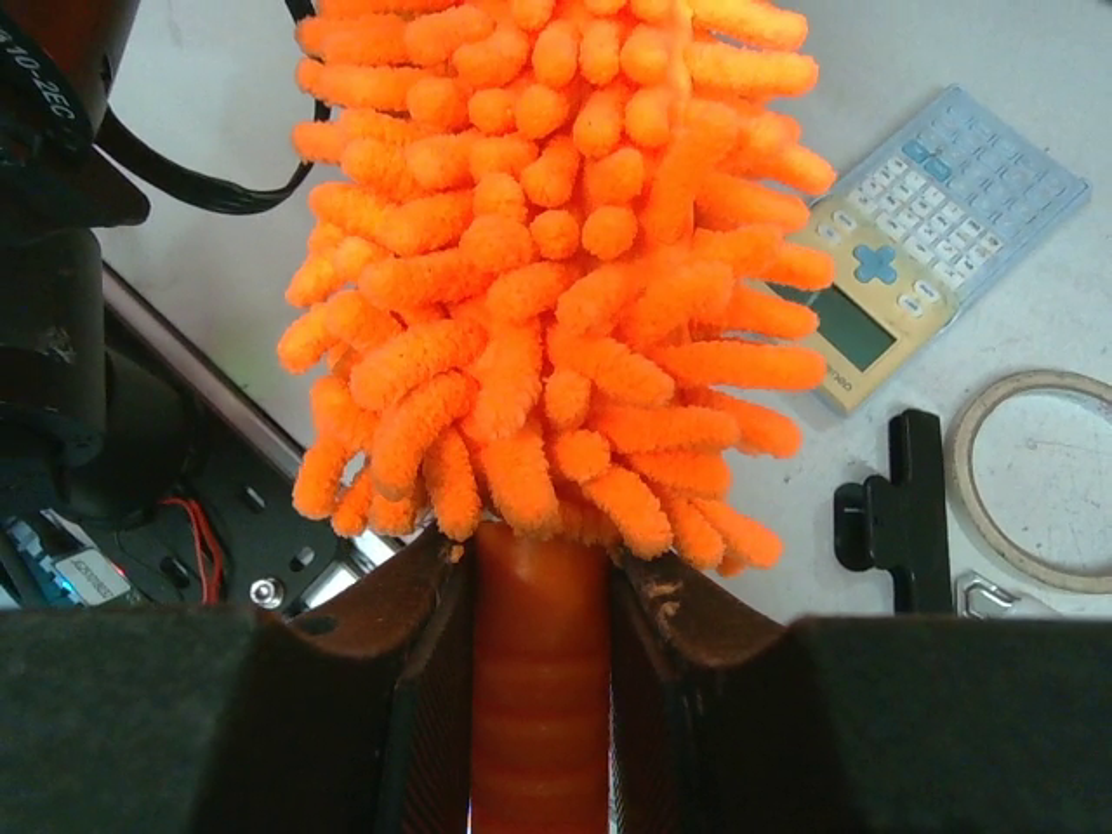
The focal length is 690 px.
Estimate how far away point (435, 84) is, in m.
0.104
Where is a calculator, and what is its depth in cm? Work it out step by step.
Location: (956, 198)
Opposite edges: (850, 173), (968, 304)
Apparent size = √((968 − 850)² + (304 − 173)²) = 176 px
Real size ≈ 7.9 cm
Depth = focal length × real size ÷ apparent size = 690 × 7.9 ÷ 176 = 31.0 cm
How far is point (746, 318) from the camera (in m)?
0.113
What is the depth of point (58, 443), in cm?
19.2
